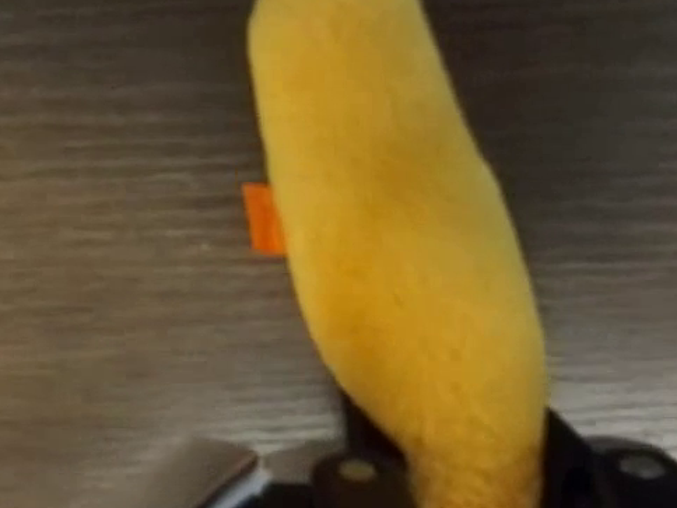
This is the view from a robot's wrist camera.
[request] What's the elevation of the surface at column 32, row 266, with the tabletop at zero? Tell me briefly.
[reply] Its height is 0.0 centimetres.
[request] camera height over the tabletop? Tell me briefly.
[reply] It's 14.8 centimetres up.
